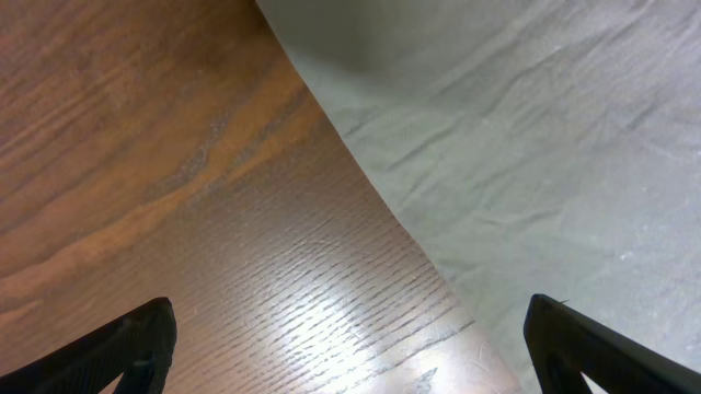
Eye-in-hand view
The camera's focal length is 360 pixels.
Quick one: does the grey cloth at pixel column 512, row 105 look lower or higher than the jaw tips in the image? The grey cloth at pixel column 512, row 105 is higher in the image.
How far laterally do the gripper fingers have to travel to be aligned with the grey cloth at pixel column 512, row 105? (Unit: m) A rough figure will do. Looks like 0.09 m right.
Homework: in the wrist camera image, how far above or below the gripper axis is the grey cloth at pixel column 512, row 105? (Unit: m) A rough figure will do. You need 0.04 m up.
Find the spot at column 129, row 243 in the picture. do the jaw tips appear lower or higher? The jaw tips are lower in the picture.
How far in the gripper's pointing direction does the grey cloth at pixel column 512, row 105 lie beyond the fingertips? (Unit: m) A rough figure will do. Looks like 0.12 m.
